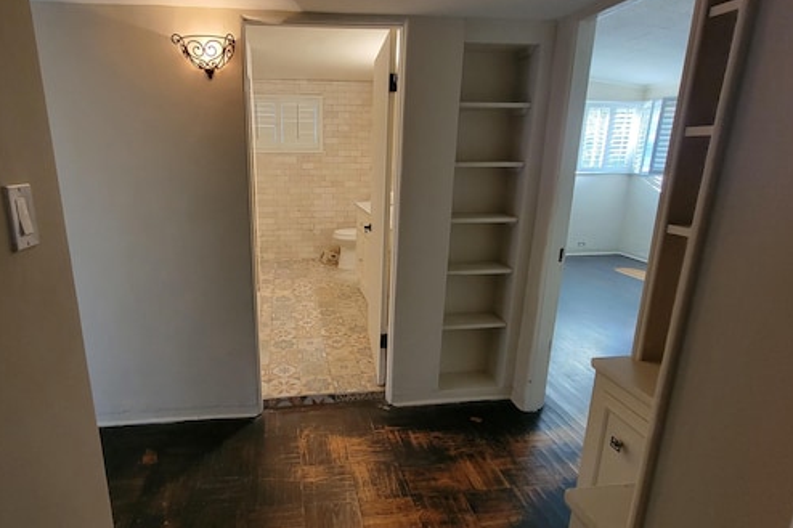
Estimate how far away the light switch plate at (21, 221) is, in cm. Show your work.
Edge pixels: (16, 184), (27, 249)
Actual size ≈ 12.6 cm
Size in the image = √((27 - 16)² + (249 - 184)²) = 66 px
Focal length ≈ 390 px
Depth = focal length · actual size / size in the image = 390 · 12.6 / 66 = 74.5 cm
